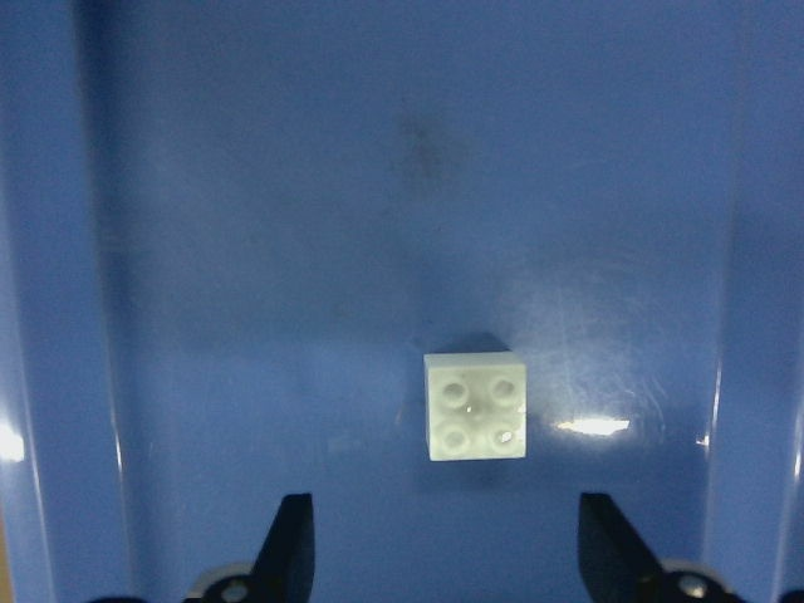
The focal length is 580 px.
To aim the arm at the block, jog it 0.4 in to the right and 1.0 in up.
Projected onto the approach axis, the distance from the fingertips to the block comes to 1.2 in.
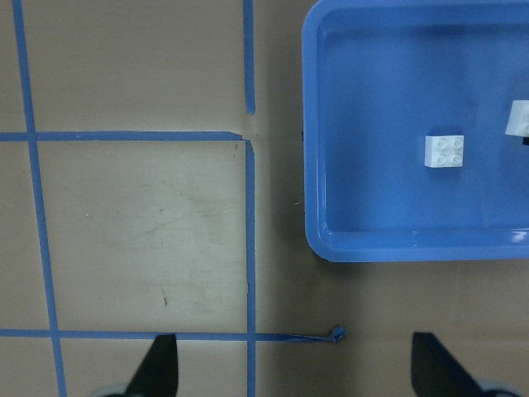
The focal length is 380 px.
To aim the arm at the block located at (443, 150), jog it 6.7 in to the right and 3.3 in up.
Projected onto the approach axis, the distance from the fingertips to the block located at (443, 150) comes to 9.5 in.
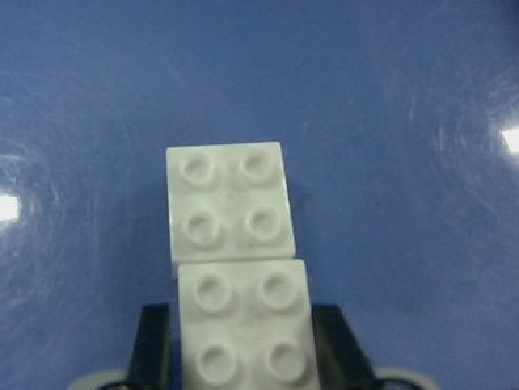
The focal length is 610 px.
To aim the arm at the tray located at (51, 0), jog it 2.5 in to the left and 3.8 in up.
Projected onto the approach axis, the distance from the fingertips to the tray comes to 2.4 in.
